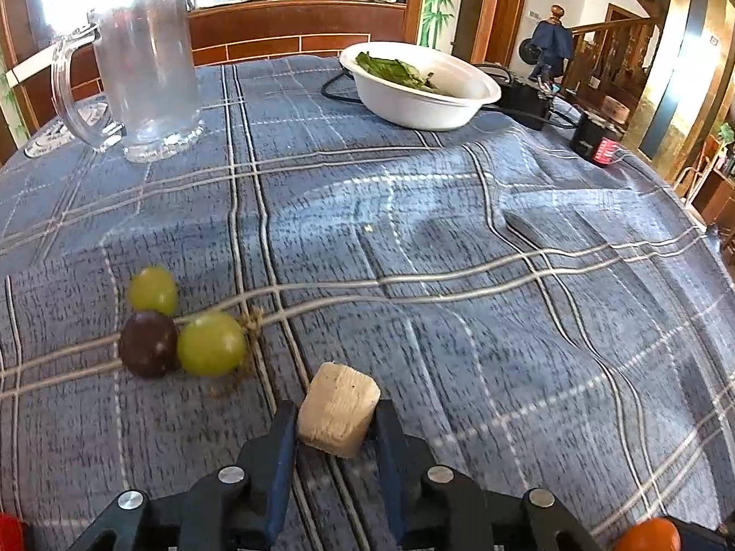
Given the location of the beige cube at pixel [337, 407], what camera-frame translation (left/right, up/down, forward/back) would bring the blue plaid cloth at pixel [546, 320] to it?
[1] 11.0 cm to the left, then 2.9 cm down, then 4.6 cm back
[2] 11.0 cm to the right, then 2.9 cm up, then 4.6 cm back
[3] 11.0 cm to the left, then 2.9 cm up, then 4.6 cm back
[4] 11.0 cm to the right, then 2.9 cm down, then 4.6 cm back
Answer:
1
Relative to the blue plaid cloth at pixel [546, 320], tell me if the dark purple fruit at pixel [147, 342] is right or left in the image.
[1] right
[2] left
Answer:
2
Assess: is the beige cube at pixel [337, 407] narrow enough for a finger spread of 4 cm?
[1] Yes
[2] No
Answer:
1
